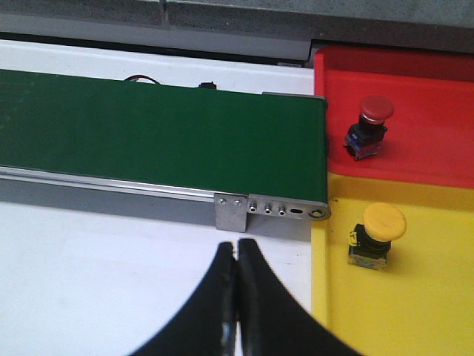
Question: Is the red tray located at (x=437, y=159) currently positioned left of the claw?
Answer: No

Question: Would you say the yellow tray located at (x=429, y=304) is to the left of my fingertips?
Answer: No

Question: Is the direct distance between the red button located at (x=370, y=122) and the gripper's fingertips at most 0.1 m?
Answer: No

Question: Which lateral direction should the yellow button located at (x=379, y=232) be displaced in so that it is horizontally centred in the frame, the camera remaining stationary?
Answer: left

